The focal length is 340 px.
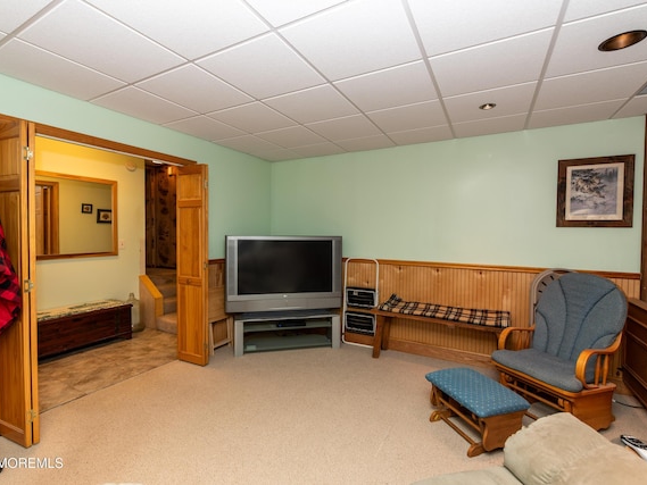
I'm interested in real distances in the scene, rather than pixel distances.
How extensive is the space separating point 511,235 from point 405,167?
4.60ft

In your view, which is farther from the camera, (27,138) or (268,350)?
(268,350)

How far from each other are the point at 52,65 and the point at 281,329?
11.1 ft

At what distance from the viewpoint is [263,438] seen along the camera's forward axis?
2.34 m

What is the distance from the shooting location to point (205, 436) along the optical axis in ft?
7.71

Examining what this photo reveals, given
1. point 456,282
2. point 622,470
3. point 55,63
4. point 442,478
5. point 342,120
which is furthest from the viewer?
point 456,282

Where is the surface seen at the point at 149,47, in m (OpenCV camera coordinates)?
(-1.00, -1.12, 1.92)

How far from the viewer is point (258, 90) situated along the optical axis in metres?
2.51

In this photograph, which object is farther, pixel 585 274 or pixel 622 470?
pixel 585 274

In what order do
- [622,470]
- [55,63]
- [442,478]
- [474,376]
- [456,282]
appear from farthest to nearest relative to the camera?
[456,282], [474,376], [55,63], [442,478], [622,470]

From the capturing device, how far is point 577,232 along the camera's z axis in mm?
3375

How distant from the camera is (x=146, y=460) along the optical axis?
209 cm

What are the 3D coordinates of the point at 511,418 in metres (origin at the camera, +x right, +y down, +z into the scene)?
(1.22, 1.15, 2.25)

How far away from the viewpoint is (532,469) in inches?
52.1

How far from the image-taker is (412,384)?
324cm

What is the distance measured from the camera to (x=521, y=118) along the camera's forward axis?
317cm

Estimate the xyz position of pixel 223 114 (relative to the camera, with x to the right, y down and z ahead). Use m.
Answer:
(-0.90, -1.16, 3.02)

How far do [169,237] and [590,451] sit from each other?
278 inches

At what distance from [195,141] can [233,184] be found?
737 mm

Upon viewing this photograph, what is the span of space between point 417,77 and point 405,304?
2539 millimetres

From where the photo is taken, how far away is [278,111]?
9.75 feet

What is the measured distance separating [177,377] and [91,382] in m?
0.78
